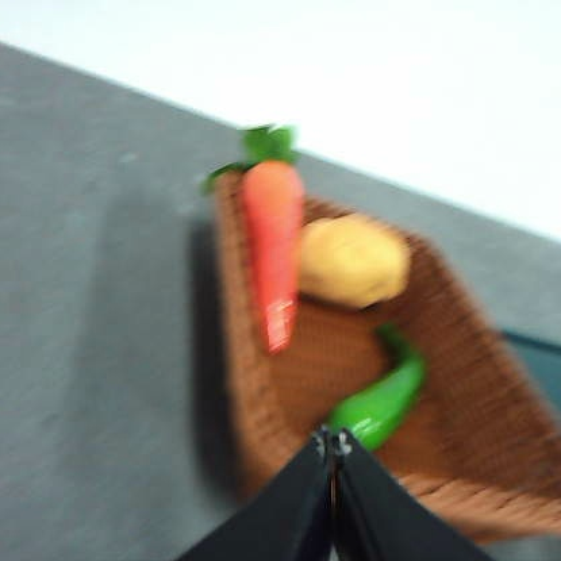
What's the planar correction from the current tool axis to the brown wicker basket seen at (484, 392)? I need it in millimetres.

Move 95 millimetres right and 103 millimetres down.

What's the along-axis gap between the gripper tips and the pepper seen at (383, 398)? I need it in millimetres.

It's 180 millimetres.

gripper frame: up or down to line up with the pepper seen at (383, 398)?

It's down.

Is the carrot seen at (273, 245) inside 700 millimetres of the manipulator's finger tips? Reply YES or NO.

YES

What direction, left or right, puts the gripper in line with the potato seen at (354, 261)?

I'm going with right.

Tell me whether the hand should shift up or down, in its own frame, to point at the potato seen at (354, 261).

Move the gripper down.

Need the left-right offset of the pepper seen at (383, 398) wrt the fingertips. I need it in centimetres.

2.7 centimetres right.

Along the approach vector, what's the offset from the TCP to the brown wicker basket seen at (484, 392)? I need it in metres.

Still 0.232 metres.

